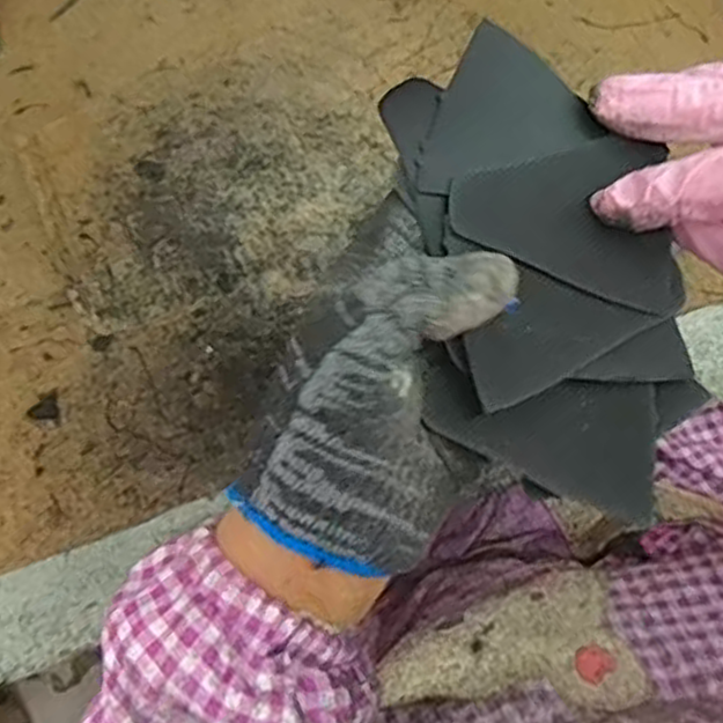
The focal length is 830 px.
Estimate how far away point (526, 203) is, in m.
0.263
